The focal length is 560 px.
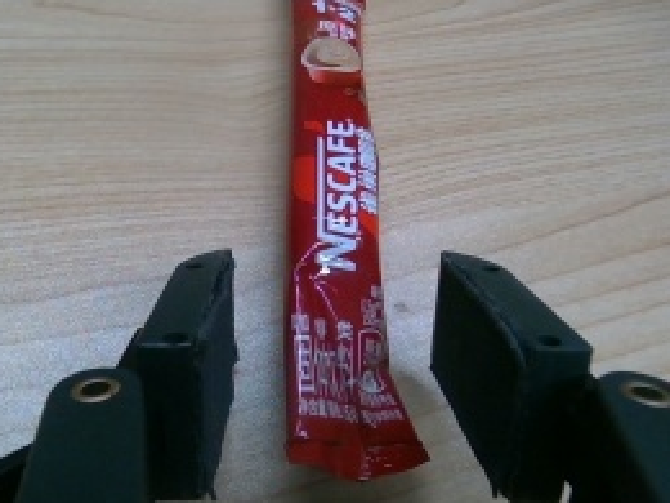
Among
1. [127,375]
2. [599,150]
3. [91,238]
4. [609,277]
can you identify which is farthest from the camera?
[599,150]

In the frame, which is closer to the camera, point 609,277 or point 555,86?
point 609,277

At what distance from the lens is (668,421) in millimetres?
64

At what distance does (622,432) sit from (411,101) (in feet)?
0.390

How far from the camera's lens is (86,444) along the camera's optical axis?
2.16 inches

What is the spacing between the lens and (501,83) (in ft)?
0.575

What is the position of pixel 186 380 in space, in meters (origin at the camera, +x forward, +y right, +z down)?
(0.068, -0.018, 0.016)

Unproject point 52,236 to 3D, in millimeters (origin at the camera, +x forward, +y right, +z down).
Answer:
(116, -61, -3)

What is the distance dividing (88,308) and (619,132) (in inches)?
6.07

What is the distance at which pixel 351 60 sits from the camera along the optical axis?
0.475ft

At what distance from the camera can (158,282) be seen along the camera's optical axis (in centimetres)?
11.5

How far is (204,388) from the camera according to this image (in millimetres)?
70

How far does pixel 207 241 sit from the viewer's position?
12.3 cm

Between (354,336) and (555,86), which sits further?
(555,86)

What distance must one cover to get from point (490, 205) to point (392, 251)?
0.032 m

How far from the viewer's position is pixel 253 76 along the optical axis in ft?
0.512

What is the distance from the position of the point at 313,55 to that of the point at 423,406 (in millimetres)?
89

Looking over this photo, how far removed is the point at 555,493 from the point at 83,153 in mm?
118

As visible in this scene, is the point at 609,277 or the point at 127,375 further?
the point at 609,277

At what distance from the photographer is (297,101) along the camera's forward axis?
0.136 meters

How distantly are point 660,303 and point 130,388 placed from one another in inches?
4.96

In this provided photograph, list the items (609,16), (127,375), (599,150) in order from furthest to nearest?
(609,16)
(599,150)
(127,375)

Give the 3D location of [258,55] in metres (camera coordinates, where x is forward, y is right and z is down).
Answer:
(0.161, -0.022, -0.056)
